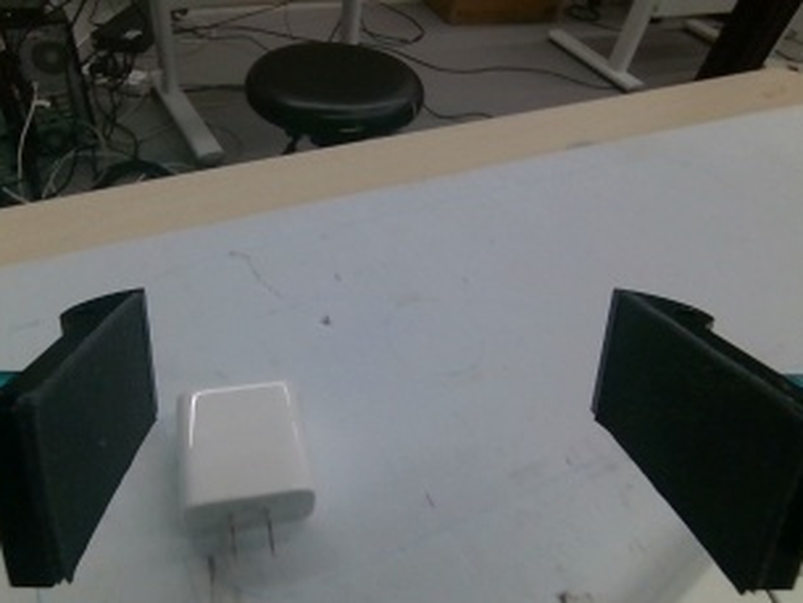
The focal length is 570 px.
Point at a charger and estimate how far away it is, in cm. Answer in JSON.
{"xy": [246, 451], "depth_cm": 20.6}
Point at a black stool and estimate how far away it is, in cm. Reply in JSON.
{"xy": [333, 88], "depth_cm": 94.6}
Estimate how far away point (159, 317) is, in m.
0.280
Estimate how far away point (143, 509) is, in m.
0.215
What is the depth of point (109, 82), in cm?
166.8
